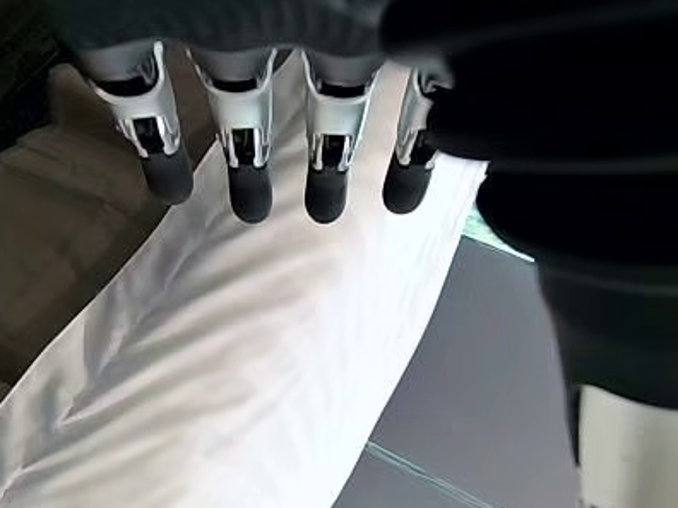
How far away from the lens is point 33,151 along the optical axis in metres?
0.453

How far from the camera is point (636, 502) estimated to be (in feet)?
0.243

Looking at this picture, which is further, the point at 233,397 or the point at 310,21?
the point at 233,397

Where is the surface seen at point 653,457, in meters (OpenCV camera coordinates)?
(0.042, 0.027, 0.069)

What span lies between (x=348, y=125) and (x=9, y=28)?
2.107ft

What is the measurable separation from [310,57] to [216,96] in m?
0.030

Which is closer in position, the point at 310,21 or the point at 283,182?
the point at 310,21

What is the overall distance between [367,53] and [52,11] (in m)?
0.044

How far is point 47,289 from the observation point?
0.396 m

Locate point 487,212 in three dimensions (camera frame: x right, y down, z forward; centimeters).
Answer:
(2.0, -0.5, 7.3)

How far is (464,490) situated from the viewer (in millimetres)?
1203

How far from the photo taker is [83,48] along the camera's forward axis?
89mm

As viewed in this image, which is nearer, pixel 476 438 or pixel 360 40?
pixel 360 40

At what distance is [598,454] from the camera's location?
7.7cm

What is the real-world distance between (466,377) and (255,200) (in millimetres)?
1238

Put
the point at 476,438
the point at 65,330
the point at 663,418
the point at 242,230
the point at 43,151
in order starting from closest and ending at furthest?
1. the point at 663,418
2. the point at 65,330
3. the point at 242,230
4. the point at 43,151
5. the point at 476,438

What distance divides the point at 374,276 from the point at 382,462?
2.932 feet

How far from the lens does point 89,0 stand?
0.247ft

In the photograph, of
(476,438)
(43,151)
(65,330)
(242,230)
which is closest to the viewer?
(65,330)

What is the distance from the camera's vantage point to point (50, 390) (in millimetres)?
318

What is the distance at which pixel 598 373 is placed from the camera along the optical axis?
68 millimetres

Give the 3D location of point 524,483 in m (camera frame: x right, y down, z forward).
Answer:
(0.447, 0.551, 1.229)

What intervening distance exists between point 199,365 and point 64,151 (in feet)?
0.763
